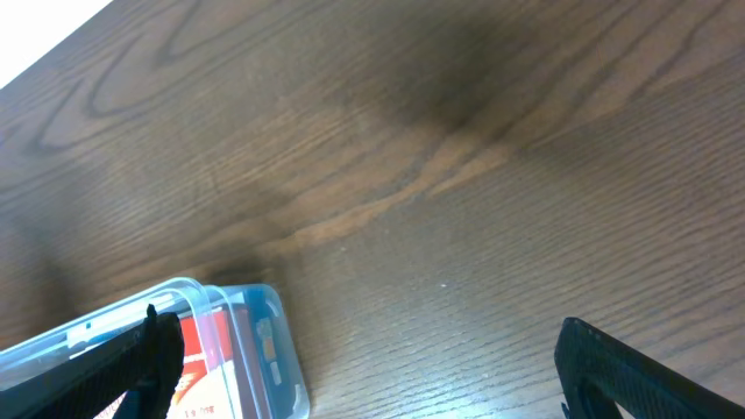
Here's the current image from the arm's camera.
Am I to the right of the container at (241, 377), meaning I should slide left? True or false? True.
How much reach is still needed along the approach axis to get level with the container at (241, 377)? 0.106 metres.
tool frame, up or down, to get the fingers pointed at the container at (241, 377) Down.
